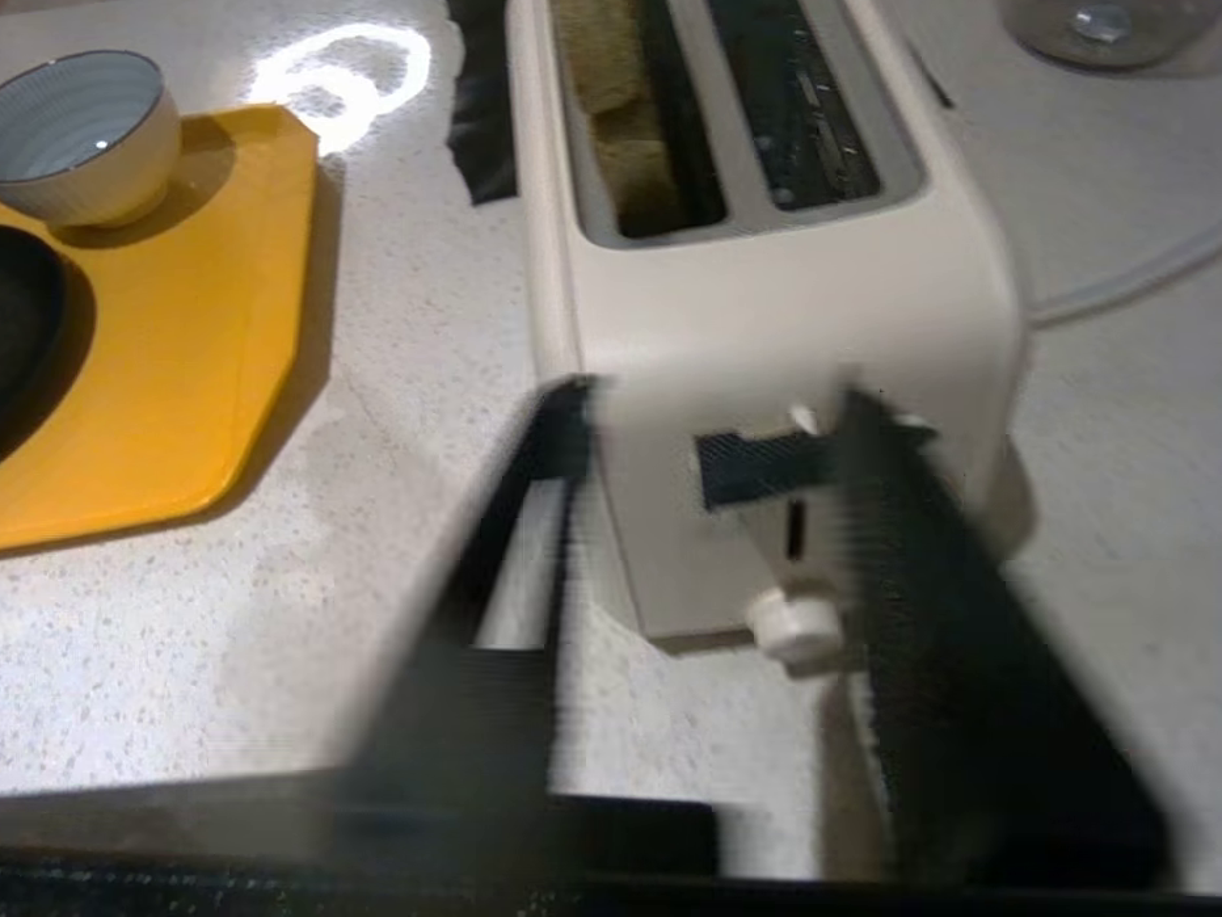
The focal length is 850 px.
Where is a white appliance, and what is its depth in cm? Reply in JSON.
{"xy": [846, 278], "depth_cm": 20.7}
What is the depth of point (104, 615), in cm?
36.3
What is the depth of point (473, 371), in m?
0.42
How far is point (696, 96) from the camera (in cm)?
26.1
